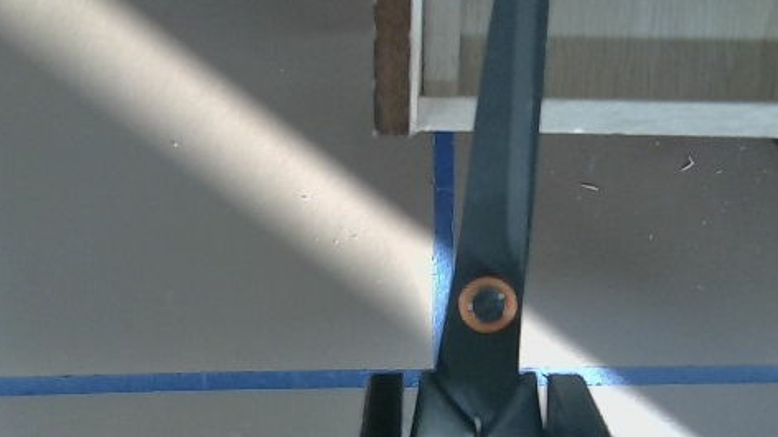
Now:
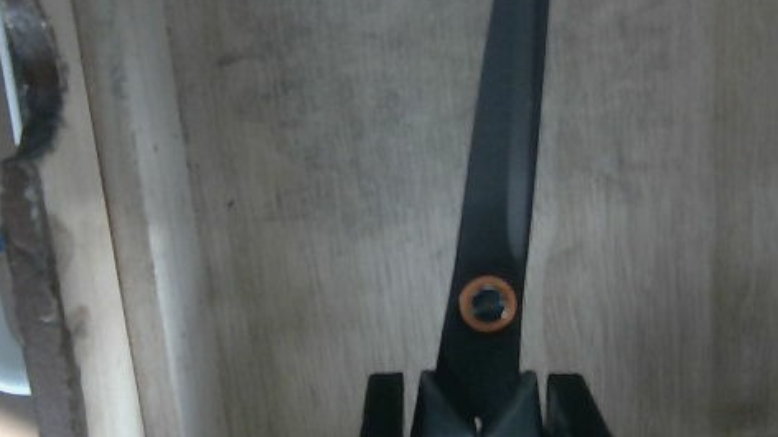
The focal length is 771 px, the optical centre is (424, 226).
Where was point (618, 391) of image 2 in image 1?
out of view
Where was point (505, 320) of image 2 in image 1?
moved
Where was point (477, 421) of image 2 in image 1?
moved
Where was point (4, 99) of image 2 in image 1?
out of view
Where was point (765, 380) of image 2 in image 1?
out of view
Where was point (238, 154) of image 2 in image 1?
out of view
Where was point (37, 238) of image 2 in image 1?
out of view
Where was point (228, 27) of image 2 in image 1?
out of view
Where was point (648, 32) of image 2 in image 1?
out of view
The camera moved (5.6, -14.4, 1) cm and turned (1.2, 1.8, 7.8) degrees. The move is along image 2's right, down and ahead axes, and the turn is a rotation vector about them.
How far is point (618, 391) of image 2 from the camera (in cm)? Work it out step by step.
Match in image 1: out of view, so can't triangulate
Depth ≈ 23.9 cm
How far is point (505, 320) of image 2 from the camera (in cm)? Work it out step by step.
Match in image 1: it moved, so can't triangulate
Depth ≈ 13.9 cm
